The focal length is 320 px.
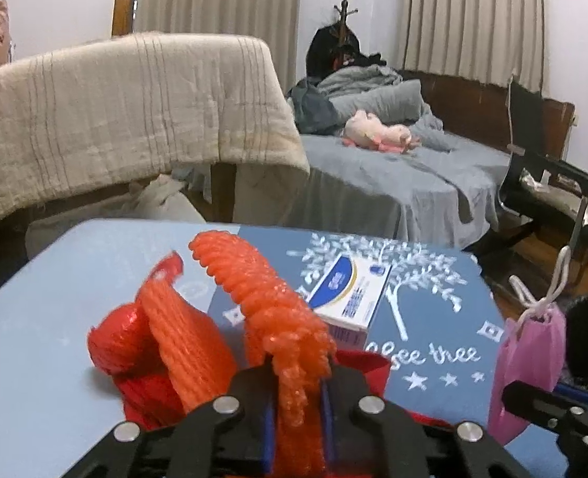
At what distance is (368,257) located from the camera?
0.368m

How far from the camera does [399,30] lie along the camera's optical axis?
2.676 meters

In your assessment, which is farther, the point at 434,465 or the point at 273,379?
the point at 273,379

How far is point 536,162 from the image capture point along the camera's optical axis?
0.965 meters

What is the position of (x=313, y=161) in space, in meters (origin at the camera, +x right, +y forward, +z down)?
(0.065, 1.085, -0.266)

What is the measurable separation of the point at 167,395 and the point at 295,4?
3.204 meters

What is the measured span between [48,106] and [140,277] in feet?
1.259

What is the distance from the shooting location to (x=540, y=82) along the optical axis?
173.5 centimetres

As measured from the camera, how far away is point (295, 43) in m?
2.612

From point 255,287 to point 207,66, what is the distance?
56.0 centimetres

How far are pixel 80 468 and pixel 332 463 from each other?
0.197 ft

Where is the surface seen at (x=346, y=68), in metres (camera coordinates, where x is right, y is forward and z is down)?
(0.302, 1.688, -1.010)

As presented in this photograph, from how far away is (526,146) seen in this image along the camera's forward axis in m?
1.102

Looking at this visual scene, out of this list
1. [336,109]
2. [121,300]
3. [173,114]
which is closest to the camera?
[121,300]

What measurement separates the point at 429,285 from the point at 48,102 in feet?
2.088

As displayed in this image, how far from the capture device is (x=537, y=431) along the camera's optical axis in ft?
0.509

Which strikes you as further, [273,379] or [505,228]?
[505,228]

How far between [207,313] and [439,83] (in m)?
3.076

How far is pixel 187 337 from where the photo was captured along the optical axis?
14.1 cm

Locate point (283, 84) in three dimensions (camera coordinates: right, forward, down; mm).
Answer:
(-97, 2752, -1434)

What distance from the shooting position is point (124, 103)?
47.5cm

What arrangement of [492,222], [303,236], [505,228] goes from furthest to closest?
[505,228] > [492,222] > [303,236]

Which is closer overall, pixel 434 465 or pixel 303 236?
pixel 434 465
